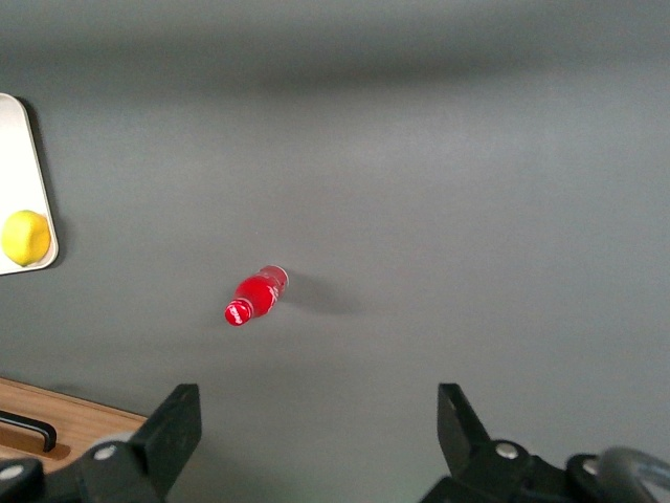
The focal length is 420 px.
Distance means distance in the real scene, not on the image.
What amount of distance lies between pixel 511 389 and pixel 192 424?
64.7 centimetres

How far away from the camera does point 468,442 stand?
0.349 feet

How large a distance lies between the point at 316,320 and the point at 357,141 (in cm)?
27.9

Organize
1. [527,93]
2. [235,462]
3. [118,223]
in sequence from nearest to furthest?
[527,93] < [118,223] < [235,462]

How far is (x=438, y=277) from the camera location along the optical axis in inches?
25.06

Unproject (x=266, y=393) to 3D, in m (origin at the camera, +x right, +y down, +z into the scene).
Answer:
(-0.122, 0.236, 0.676)

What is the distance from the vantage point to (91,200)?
640mm

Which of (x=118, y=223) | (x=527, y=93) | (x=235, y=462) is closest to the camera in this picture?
(x=527, y=93)

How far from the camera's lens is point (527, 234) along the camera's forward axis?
62.1cm

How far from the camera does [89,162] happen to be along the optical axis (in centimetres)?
63.0

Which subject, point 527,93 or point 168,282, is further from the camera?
point 168,282

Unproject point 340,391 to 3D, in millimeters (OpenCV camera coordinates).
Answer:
(-1, 231, 670)

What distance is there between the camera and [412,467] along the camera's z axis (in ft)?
2.289

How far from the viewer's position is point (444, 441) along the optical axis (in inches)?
5.20

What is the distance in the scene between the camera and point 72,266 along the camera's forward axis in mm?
658

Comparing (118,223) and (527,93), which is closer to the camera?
(527,93)

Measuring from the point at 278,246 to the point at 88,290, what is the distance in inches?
12.36

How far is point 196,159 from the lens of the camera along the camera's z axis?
0.622 m

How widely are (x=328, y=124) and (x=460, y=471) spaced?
0.559 metres

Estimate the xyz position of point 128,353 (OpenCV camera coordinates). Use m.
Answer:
(-0.345, 0.170, 0.676)

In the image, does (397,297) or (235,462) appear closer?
(397,297)

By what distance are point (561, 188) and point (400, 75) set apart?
28.5 cm

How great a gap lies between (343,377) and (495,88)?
0.489 m
